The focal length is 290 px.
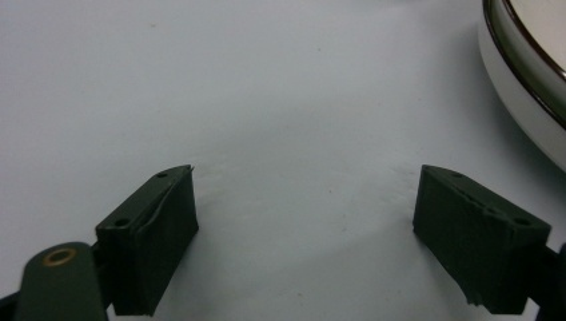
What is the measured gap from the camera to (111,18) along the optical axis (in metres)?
0.163

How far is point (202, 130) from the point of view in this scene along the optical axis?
0.128 m

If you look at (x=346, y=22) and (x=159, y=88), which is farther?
(x=346, y=22)

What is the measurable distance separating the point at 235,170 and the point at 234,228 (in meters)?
0.024

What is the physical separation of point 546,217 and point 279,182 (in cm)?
9.2

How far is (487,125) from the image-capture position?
0.130 meters

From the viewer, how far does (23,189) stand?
115 millimetres

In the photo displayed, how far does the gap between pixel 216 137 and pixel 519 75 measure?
11.3 cm

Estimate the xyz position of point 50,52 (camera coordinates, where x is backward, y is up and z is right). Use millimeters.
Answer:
(-151, 57, -122)

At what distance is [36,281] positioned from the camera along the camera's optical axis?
0.052m

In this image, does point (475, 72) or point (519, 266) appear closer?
point (519, 266)

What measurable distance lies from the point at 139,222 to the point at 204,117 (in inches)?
3.00

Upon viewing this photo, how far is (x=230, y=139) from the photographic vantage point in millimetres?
126

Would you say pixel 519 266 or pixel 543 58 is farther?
pixel 543 58

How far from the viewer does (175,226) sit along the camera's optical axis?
7.8 centimetres

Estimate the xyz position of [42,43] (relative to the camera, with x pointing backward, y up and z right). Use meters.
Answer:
(-0.154, 0.063, -0.129)

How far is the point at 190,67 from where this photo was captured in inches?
5.72
